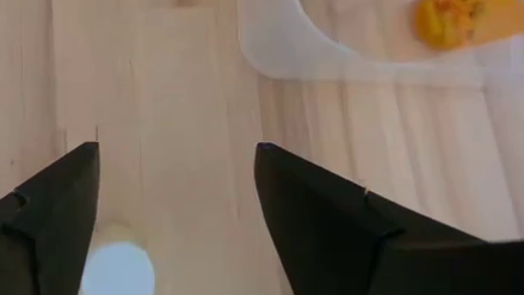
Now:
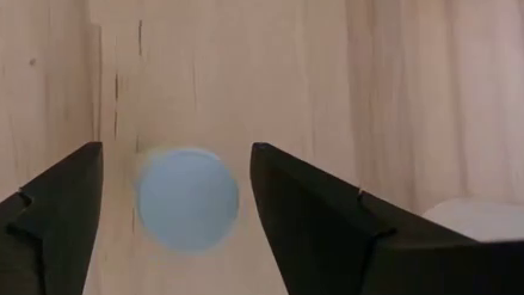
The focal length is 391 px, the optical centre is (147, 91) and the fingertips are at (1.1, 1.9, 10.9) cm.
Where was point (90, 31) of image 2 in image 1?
[57, 135]
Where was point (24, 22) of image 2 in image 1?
[5, 129]
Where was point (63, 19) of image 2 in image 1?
[36, 126]
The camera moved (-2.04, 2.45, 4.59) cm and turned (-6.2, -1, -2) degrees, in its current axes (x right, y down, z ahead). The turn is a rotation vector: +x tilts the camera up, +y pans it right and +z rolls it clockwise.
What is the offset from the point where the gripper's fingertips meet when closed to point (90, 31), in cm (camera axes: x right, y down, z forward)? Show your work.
In image 1: (57, 135)
Lens distortion: small
With the camera's turn undone = (57, 135) rotated by (6.2, 1, 2) degrees = (64, 89)
Disparity in y = 89 - 31 = 58 px
Pixels from centre = 89 - 91 = -2 px
Depth = (focal length × move down - pixels from centre × move ahead) / disparity = (391 × 2.45 - (-2) × 4.59) / 58 = (957.95 - (-9.18)) / 58 = 967.13 / 58 = 16.7 cm
Right of the camera = (x - centre x) × depth / focal length = (90 - 147) × 16.7 / 391 = -2.4 cm
Down from the camera = (y - centre y) × depth / focal length = (31 - 91) × 16.7 / 391 = -2.6 cm
Offset = (right, down, depth) - fingertips = (-2.4, -2.6, 16.7) - (1.1, 1.9, 10.9) = (-3.5, -4.5, 5.8) cm
Between the fingers? no
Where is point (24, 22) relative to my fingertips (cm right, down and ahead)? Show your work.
In image 1: (5, 129)
Lens distortion: small
With the camera's turn undone = (5, 129) rotated by (6.2, 1, 2) degrees = (13, 82)
Disparity in y = 82 - 22 = 60 px
Pixels from centre = 82 - 91 = -9 px
Depth = (focal length × move down - pixels from centre × move ahead) / disparity = (391 × 2.45 - (-9) × 4.59) / 60 = (957.95 - (-41.31)) / 60 = 999.26 / 60 = 16.7 cm
Right of the camera = (x - centre x) × depth / focal length = (24 - 147) × 16.7 / 391 = -5.3 cm
Down from the camera = (y - centre y) × depth / focal length = (22 - 91) × 16.7 / 391 = -2.9 cm
Offset = (right, down, depth) - fingertips = (-5.3, -2.9, 16.7) - (1.1, 1.9, 10.9) = (-6.4, -4.8, 5.8) cm
Between the fingers? no
